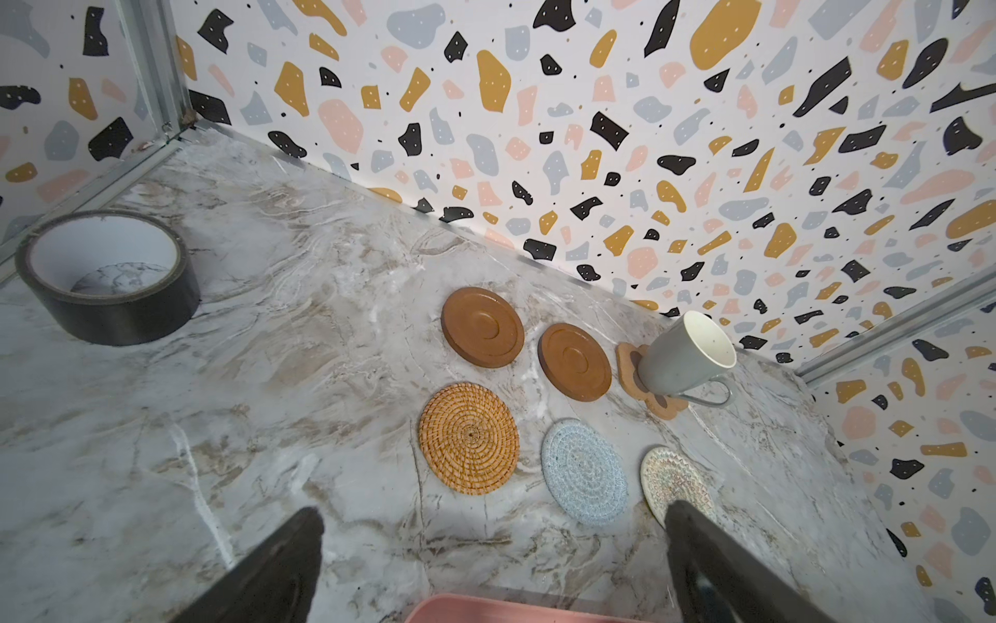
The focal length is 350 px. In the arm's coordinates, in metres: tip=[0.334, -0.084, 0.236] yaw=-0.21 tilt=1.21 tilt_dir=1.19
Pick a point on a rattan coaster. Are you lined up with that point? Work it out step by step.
Rattan coaster: at (468, 433)
Going straight down, the gripper lands at: (362, 607)
Error right in the image ≈ 0.073 m
Error up in the image ≈ 0.132 m
Image right, in the arm's axes = (cos(yaw), sin(yaw)) = (cos(-0.21), sin(-0.21)) = (0.978, -0.208)
Image up, in the arm's axes = (-sin(yaw), cos(yaw)) = (0.208, 0.978)
Move = error right × image right + error up × image up = 0.073 × (0.978, -0.208) + 0.132 × (0.208, 0.978) = (0.099, 0.114) m
New position = tip + move = (0.334, -0.084) + (0.099, 0.114) = (0.433, 0.030) m
Length of the move = √(0.099² + 0.114²) = 0.151 m
Lined up (within 0.02 m)? 0.151 ≥ 0.02, so no
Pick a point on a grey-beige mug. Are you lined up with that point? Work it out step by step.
Grey-beige mug: at (690, 353)
Going straight down, the gripper lands at: (362, 607)
Error right in the image ≈ 0.323 m
Error up in the image ≈ 0.231 m
Image right, in the arm's axes = (cos(yaw), sin(yaw)) = (cos(-0.21), sin(-0.21)) = (0.978, -0.208)
Image up, in the arm's axes = (-sin(yaw), cos(yaw)) = (0.208, 0.978)
Move = error right × image right + error up × image up = 0.323 × (0.978, -0.208) + 0.231 × (0.208, 0.978) = (0.364, 0.159) m
New position = tip + move = (0.334, -0.084) + (0.364, 0.159) = (0.698, 0.075) m
Length of the move = √(0.364² + 0.159²) = 0.397 m
Lined up (within 0.02 m)? 0.397 ≥ 0.02, so no
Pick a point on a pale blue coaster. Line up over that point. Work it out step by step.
Pale blue coaster: at (582, 468)
Going straight down, the gripper lands at: (362, 607)
Error right in the image ≈ 0.207 m
Error up in the image ≈ 0.118 m
Image right, in the arm's axes = (cos(yaw), sin(yaw)) = (cos(-0.21), sin(-0.21)) = (0.978, -0.208)
Image up, in the arm's axes = (-sin(yaw), cos(yaw)) = (0.208, 0.978)
Move = error right × image right + error up × image up = 0.207 × (0.978, -0.208) + 0.118 × (0.208, 0.978) = (0.227, 0.072) m
New position = tip + move = (0.334, -0.084) + (0.227, 0.072) = (0.561, -0.012) m
Length of the move = √(0.227² + 0.072²) = 0.238 m
Lined up before the move (within 0.02 m)? 0.238 ≥ 0.02, so no
